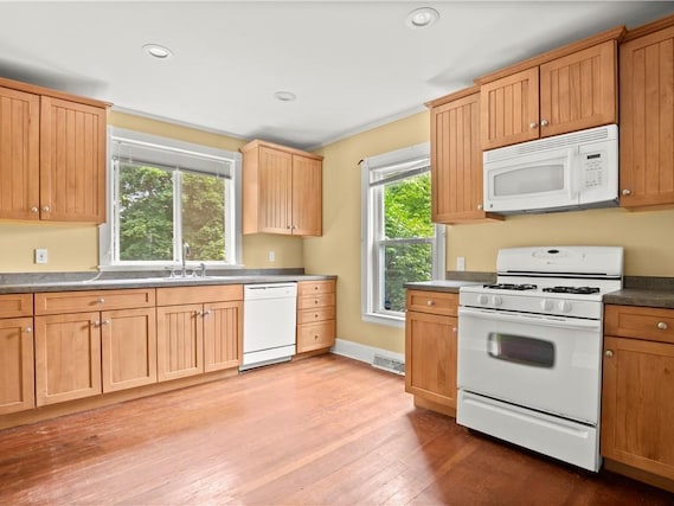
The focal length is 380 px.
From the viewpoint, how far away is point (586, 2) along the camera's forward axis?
202cm

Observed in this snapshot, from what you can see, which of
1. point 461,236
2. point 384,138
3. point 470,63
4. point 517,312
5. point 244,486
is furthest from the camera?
point 384,138

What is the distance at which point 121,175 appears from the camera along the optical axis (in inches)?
139

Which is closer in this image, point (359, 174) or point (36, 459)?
point (36, 459)

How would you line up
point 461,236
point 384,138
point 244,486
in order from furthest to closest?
point 384,138, point 461,236, point 244,486

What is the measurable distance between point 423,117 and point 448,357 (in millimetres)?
2148

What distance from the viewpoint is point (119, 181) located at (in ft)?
11.5

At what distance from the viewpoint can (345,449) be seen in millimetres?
2195

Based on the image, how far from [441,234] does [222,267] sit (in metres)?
2.30

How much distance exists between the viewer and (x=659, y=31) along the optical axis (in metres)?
2.01

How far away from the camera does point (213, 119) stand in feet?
12.2

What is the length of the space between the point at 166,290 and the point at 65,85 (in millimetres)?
1777

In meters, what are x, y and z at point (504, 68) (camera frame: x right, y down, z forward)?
(1.19, -1.32, 2.68)

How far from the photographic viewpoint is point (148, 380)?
2998 millimetres

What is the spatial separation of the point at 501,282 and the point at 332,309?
2070 mm

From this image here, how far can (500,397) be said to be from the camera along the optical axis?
7.35 ft

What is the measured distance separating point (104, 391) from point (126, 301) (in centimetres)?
66

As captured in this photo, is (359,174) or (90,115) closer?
(90,115)

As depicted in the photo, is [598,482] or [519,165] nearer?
[598,482]

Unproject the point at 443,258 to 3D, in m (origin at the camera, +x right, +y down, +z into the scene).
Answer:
(0.93, 0.05, 3.28)

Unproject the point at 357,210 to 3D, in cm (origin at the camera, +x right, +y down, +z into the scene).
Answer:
(22, -47, 413)

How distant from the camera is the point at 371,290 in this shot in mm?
4000

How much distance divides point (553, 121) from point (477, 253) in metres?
1.11
